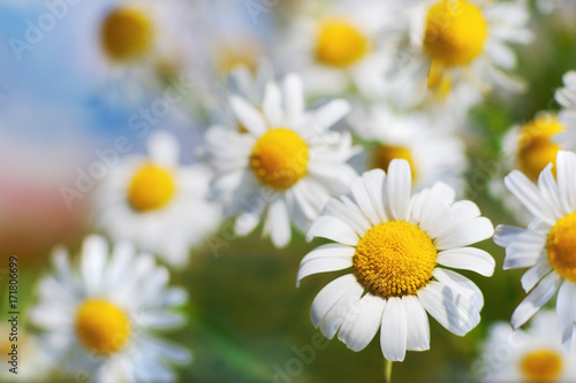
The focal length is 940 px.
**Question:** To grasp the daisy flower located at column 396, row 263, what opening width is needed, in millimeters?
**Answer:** about 33 mm

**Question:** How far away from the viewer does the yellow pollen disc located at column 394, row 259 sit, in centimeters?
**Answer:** about 16.1 cm

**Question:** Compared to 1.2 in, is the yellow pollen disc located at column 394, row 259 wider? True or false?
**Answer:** false

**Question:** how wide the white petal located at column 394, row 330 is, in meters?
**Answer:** about 0.004 m

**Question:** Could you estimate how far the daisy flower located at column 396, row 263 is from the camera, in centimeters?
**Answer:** about 16.1 cm

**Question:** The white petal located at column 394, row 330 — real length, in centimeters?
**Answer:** about 1.1 cm

